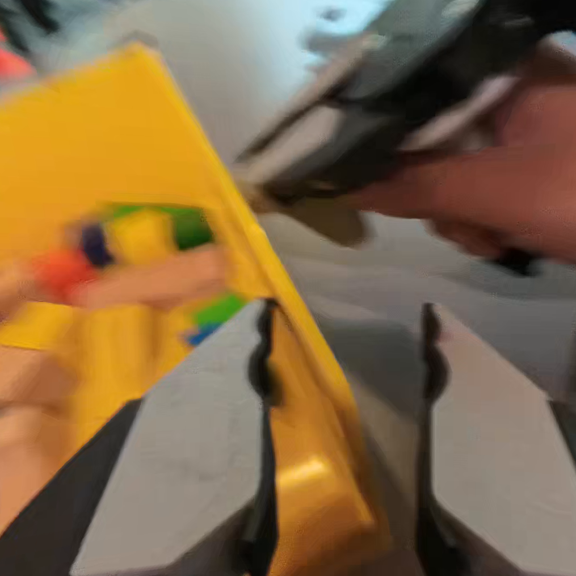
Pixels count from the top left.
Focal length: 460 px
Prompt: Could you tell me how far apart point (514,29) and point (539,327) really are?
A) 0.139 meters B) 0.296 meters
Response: A

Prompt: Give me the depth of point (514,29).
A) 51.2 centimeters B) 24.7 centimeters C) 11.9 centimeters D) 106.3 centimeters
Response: C

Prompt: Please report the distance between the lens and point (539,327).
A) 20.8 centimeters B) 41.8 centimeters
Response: A

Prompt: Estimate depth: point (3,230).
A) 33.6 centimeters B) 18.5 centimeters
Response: A

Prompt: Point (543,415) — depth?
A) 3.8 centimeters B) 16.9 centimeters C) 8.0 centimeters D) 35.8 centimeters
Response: C

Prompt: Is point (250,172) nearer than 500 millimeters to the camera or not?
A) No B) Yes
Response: B

